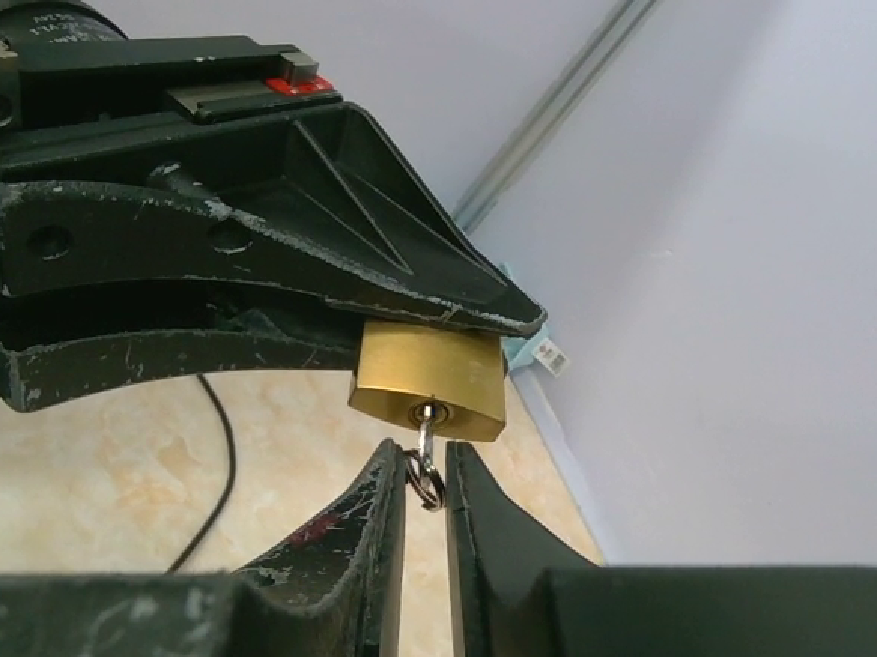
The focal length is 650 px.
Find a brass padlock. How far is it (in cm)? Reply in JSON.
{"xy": [435, 367], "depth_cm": 15.4}
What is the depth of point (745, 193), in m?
0.70
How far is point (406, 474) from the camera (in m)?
0.14
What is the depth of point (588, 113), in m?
0.85
